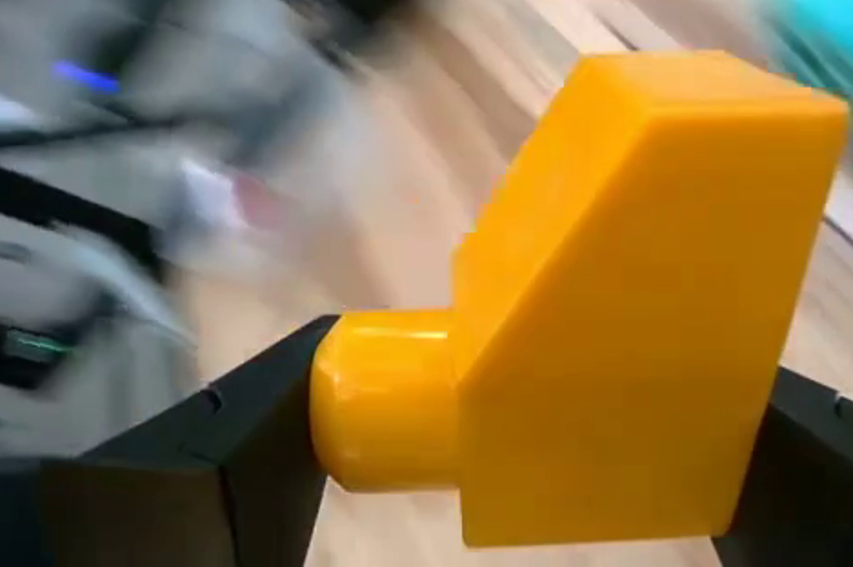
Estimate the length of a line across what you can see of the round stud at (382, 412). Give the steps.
Real span ~ 2.4 cm
Opposite edges: (379, 311), (386, 491)
Span in pixels = sqrt((386 - 379)**2 + (491 - 311)**2) = 180 px
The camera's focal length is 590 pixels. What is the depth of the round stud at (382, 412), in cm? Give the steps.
Depth = focal length * real span / span in pixels = 590 * 2.4 / 180 = 7.9 cm
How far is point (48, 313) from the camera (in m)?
0.695
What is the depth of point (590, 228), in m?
0.060
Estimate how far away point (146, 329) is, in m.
0.649
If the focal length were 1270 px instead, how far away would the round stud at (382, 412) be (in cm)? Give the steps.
Depth = focal length * real span / span in pixels = 1270 * 2.4 / 180 = 16.9 cm
